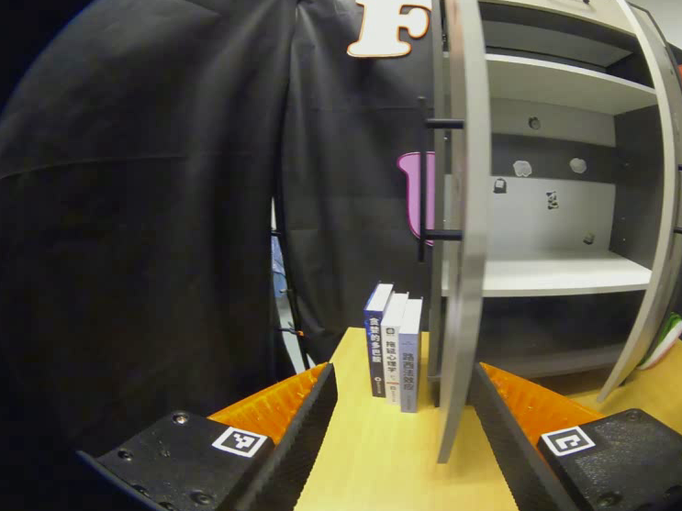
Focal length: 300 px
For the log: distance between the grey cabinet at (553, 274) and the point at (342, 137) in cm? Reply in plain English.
About 64.0 cm.
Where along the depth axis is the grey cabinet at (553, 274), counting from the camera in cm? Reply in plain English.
The camera is 43.7 cm from the grey cabinet at (553, 274).
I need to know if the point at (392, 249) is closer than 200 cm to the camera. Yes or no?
yes
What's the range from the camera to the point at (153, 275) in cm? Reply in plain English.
42.7 cm or so.
